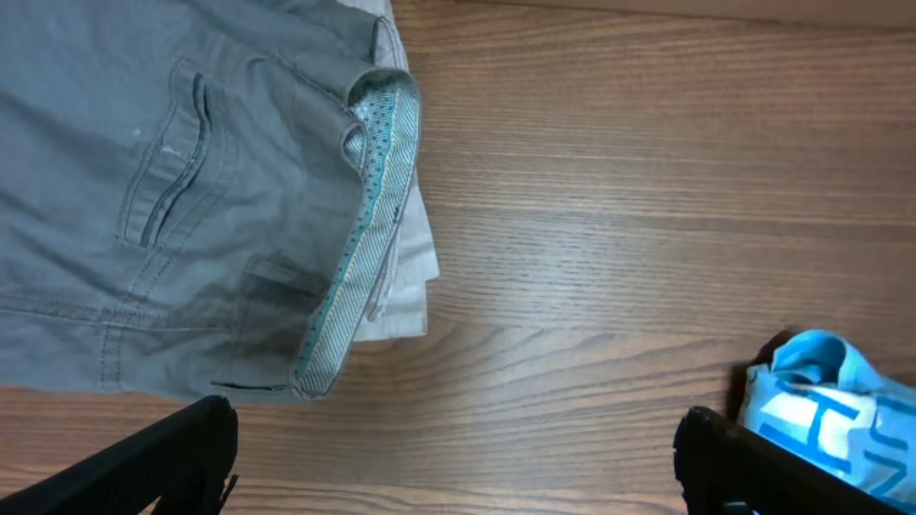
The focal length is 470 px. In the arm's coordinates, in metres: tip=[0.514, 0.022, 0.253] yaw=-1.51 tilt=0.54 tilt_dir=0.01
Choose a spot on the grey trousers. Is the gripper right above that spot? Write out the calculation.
Grey trousers: at (211, 128)
Spot straight below the gripper: (446, 331)
Offset right in the picture ≈ -0.145 m
Offset up in the picture ≈ 0.126 m
Picture right, in the arm's axes = (cos(yaw), sin(yaw)) = (cos(-1.51), sin(-1.51)) = (0.061, -0.998)
Picture up, in the arm's axes = (-sin(yaw), cos(yaw)) = (0.998, 0.061)
Move = offset right × picture right + offset up × picture up = -0.145 × (0.061, -0.998) + 0.126 × (0.998, 0.061) = (0.117, 0.152) m
New position = tip + move = (0.514, 0.022) + (0.117, 0.152) = (0.631, 0.174) m
Distance to move = √(0.117² + 0.152²) = 0.192 m
Lined up (within 0.02 m)? 0.192 ≥ 0.02, so no
